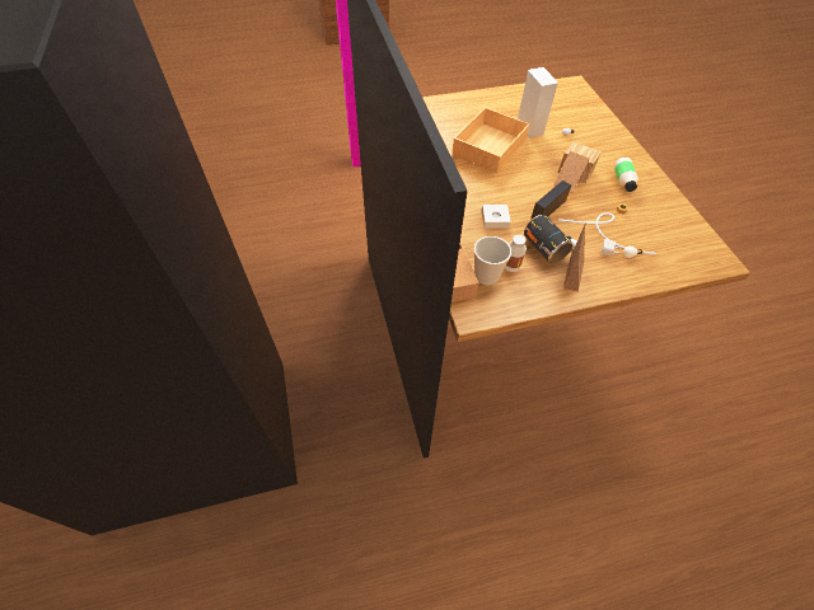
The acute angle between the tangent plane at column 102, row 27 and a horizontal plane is 90°.
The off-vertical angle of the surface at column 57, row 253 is 0°.
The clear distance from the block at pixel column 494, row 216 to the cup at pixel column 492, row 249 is 12.8 centimeters.
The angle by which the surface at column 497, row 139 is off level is 0°.
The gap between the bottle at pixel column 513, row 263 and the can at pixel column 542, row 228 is 4.8 centimeters.
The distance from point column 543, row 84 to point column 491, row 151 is 23.2 centimeters.
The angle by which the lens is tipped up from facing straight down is 36°.
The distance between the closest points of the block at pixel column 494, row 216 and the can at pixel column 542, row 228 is 4.9 centimeters.
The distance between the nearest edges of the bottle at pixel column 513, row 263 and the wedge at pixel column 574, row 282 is 11.2 centimeters.
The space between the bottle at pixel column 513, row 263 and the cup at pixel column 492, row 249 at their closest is 1.3 centimeters.
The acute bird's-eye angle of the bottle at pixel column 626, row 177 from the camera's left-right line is 89°.
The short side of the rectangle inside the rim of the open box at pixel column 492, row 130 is 14.9 centimeters.
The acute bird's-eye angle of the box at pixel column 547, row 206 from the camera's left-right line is 46°.
